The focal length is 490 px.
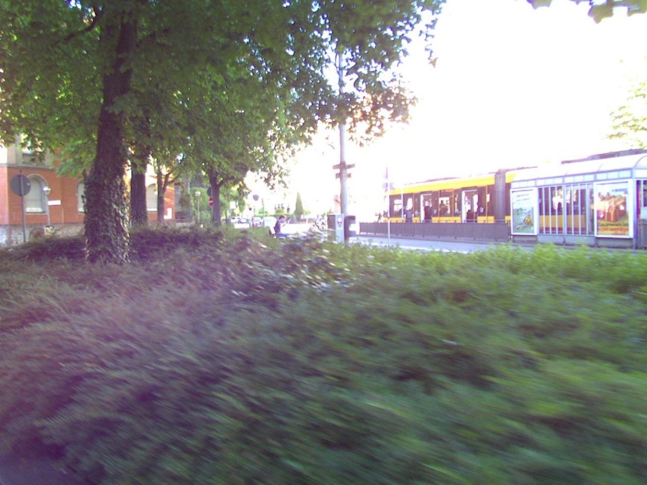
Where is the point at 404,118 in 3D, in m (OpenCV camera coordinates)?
(1.73, -2.61, 10.79)

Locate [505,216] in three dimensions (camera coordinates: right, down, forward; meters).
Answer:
(8.86, -1.27, 25.21)

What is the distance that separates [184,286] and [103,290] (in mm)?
1045

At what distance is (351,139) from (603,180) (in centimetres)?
1108

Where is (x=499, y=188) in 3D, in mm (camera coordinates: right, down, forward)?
(8697, -2686, 25577)

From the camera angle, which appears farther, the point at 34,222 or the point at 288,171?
the point at 34,222

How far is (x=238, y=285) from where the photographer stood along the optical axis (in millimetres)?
6409

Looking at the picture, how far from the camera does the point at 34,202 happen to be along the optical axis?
32608mm

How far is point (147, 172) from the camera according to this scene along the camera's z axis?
28.0ft

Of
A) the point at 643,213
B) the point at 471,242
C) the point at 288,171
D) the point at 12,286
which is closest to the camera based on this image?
the point at 12,286

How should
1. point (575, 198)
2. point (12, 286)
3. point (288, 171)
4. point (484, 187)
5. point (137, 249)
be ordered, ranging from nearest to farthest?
point (12, 286), point (137, 249), point (575, 198), point (484, 187), point (288, 171)

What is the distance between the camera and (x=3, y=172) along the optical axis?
30.3m

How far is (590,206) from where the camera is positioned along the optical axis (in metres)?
18.4

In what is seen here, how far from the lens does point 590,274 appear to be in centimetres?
609

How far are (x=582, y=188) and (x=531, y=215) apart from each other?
2.45 m

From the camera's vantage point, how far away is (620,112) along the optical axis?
3616cm

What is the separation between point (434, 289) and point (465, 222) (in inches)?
981

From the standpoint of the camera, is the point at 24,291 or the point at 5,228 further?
the point at 5,228

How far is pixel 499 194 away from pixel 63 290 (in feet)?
77.1

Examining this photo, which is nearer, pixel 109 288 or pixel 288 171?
pixel 109 288

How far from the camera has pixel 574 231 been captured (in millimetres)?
21558

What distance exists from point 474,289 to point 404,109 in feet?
23.1

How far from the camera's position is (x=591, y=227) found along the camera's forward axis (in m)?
18.4
